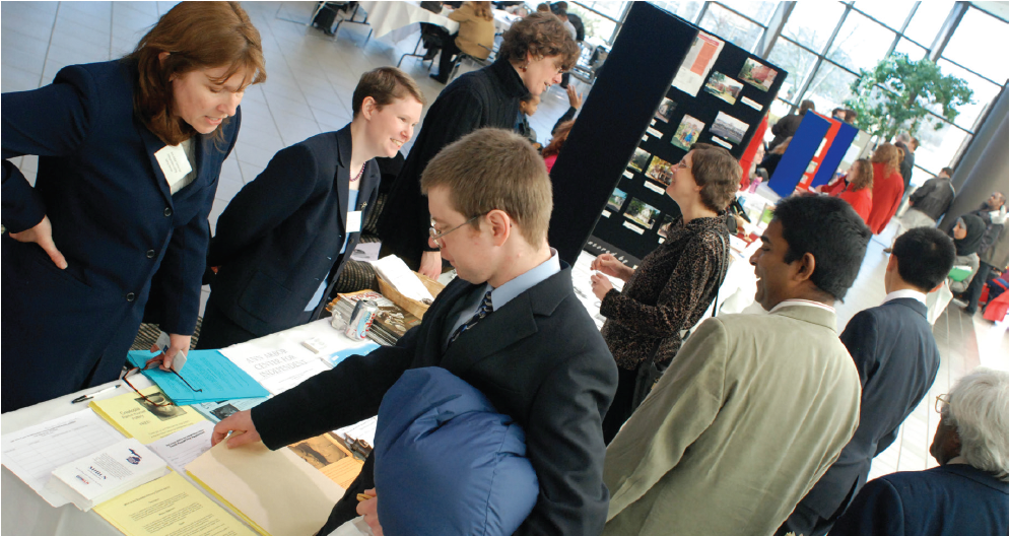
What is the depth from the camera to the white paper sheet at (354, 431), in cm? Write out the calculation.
Edge pixels: (332, 432), (375, 432)
Actual size across the view ≈ 11.4 cm
Apparent size = 375 - 332 = 43 px
Focal length ≈ 650 px
Depth = focal length · actual size / apparent size = 650 · 11.4 / 43 = 172.3 cm
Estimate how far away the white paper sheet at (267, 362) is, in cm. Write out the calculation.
Edge pixels: (220, 350), (329, 367)
Actual size across the view ≈ 31.8 cm
Apparent size = √((329 - 220)² + (367 - 350)²) = 110 px
Depth = focal length · actual size / apparent size = 650 · 31.8 / 110 = 187.9 cm
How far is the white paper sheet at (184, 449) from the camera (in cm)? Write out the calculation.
Edge pixels: (152, 450), (214, 424)
Actual size across the view ≈ 14.6 cm
Apparent size = √((214 - 152)² + (450 - 424)²) = 67 px
Depth = focal length · actual size / apparent size = 650 · 14.6 / 67 = 141.6 cm
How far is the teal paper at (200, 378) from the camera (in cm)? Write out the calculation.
Edge pixels: (128, 354), (269, 394)
Actual size across the view ≈ 37.7 cm
Apparent size = √((269 - 128)² + (394 - 354)²) = 147 px
Depth = focal length · actual size / apparent size = 650 · 37.7 / 147 = 166.7 cm
